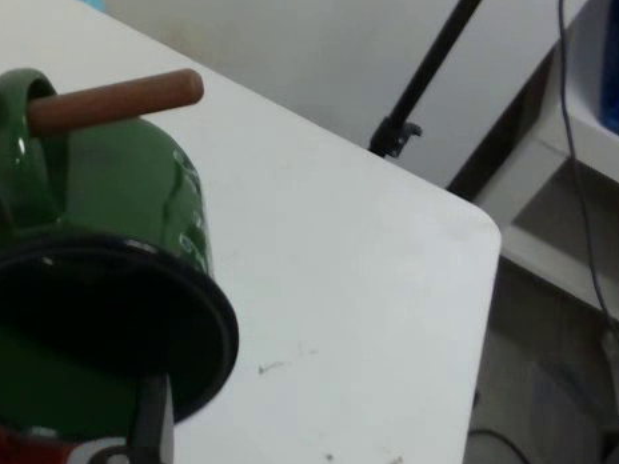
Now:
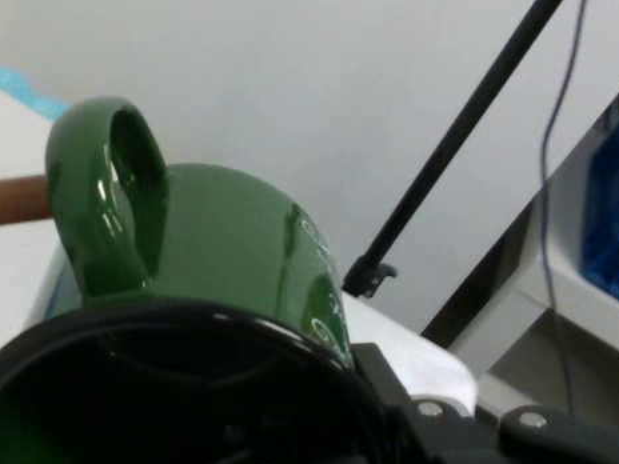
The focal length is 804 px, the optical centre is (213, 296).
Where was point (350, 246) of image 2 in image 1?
[373, 107]
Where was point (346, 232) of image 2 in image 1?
[369, 93]
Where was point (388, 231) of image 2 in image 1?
[413, 91]
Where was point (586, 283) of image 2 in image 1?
[606, 129]
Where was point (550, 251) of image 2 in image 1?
[569, 100]
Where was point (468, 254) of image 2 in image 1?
[491, 107]
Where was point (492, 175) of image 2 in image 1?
[514, 25]
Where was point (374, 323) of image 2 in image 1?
[403, 181]
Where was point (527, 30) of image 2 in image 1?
out of view
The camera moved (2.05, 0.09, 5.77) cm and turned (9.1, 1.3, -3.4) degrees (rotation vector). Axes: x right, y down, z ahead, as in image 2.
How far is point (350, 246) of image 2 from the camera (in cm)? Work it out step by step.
Same point in image 1: (373, 107)
Lens distortion: small
Corrected for the turn = (373, 107) rotated by (-9.1, -1.3, 3.4) degrees = (358, 247)
Parallax in x = 358 - 350 = 8 px, too small to triangulate
Estimated depth: about 115.3 cm
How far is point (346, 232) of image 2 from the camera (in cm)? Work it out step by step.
Same point in image 1: (369, 93)
Lens distortion: small
Corrected for the turn = (369, 93) rotated by (-9.1, -1.3, 3.4) degrees = (354, 234)
Parallax in x = 354 - 346 = 8 px, too small to triangulate
Estimated depth: about 114.0 cm
